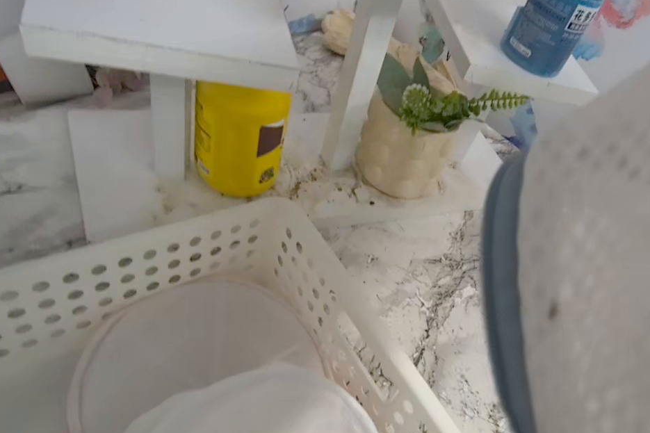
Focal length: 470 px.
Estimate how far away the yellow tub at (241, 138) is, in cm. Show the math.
True size ≈ 7.1 cm
Edge pixels: (192, 136), (282, 148)
Apparent size = sqrt((282 - 192)^2 + (148 - 136)^2) = 91 px
Depth = focal length * true size / apparent size = 470 * 7.1 / 91 = 36.7 cm
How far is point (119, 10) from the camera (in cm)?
27.4
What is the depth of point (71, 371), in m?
0.295
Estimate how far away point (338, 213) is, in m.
0.455
